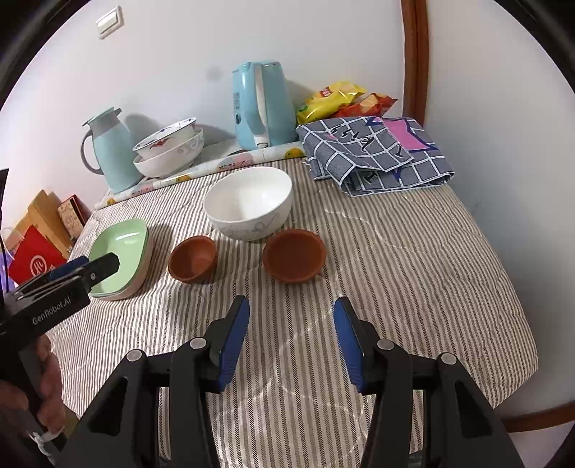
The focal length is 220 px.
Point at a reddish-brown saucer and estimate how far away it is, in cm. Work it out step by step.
Position in the image: (294, 255)
Edges: (262, 255), (325, 255)
Size in pixels = 325 - 262 = 63 px
True size ~ 7.0 cm
Distance from the camera = focal length * true size / size in pixels = 220 * 7.0 / 63 = 24.4 cm
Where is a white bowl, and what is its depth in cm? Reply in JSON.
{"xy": [248, 205], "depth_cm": 32.9}
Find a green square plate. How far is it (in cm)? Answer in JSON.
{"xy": [126, 238], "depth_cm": 31.8}
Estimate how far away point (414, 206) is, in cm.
31.5
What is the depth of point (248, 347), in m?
0.21
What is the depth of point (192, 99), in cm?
45.6
